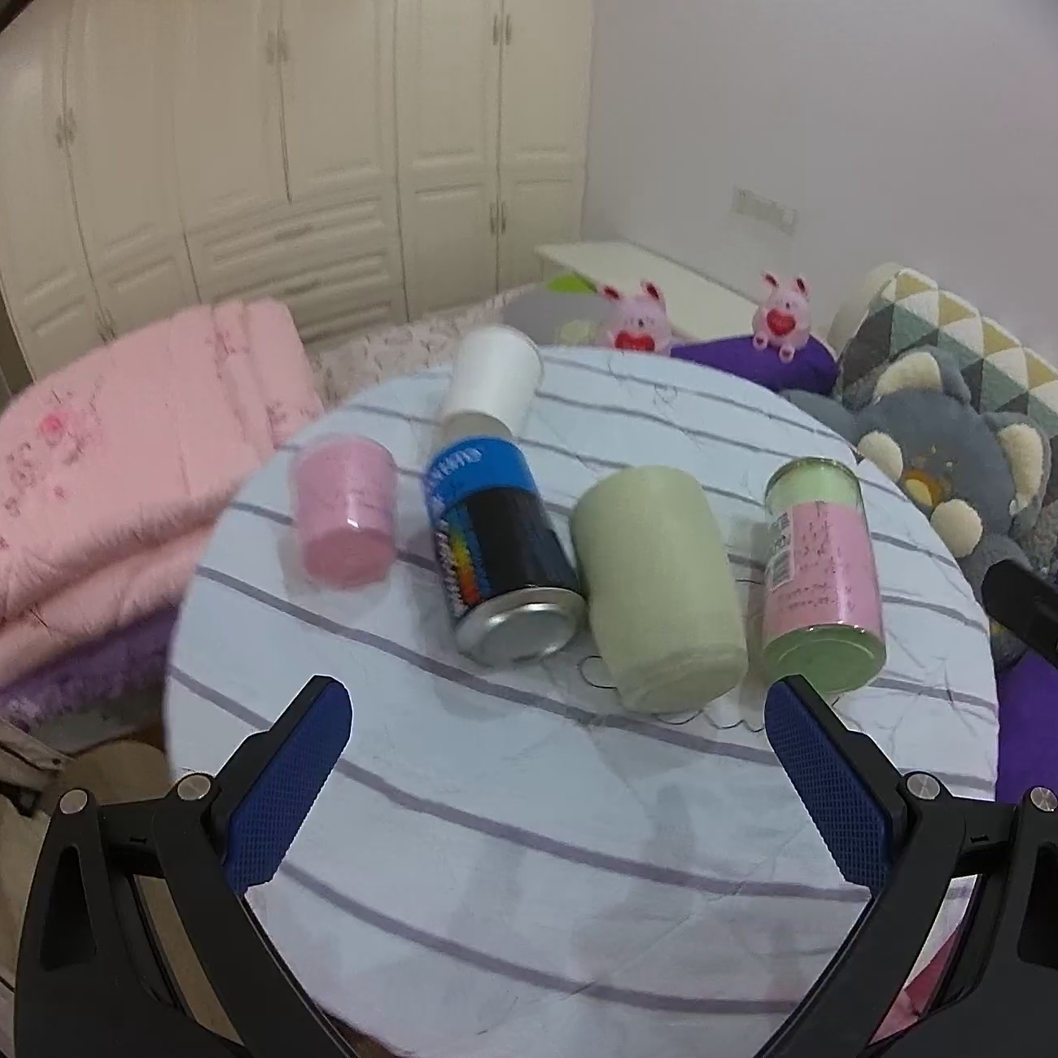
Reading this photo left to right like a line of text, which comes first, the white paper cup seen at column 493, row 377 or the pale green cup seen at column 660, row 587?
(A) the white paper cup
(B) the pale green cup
A

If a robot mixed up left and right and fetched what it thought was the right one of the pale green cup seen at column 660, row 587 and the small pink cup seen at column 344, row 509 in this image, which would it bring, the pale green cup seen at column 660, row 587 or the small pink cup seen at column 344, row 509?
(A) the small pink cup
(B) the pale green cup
A

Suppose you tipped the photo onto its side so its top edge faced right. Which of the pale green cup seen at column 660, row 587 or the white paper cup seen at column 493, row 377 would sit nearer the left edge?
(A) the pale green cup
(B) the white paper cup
A

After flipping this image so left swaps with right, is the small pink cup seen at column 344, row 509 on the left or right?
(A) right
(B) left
A

